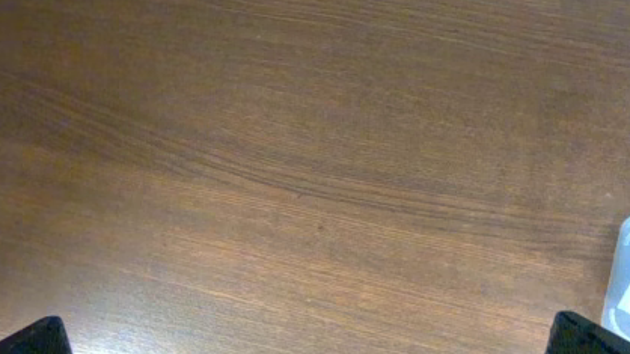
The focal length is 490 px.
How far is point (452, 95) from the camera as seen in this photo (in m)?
0.451

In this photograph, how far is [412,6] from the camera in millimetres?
464

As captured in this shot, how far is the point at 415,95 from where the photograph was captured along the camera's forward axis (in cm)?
45.5

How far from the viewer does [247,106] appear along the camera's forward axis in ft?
1.556

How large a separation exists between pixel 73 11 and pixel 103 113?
0.119 meters

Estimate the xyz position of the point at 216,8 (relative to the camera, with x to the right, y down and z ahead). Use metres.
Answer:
(-0.100, -0.170, 0.490)

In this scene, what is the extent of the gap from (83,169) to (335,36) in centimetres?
28.3

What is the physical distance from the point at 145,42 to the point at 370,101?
23.7 centimetres

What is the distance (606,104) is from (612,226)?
4.26 inches

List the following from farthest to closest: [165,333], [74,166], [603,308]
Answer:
[74,166], [165,333], [603,308]

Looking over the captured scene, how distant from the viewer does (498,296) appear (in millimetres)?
428

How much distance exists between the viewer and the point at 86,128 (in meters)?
0.493

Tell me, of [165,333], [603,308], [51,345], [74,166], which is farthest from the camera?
[74,166]

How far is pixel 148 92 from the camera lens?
0.489 metres

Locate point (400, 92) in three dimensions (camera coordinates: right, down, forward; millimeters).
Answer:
(79, -79, 457)

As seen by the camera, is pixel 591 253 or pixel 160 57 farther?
pixel 160 57

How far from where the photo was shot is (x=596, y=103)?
43.4cm

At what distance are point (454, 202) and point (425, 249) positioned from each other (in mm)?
49

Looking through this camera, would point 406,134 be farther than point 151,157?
No

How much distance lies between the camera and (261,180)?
465mm

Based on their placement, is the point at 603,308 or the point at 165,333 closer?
the point at 603,308

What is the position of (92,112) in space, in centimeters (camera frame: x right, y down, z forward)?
(-22.6, -6.6, 49.5)

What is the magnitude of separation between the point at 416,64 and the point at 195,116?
21.9cm
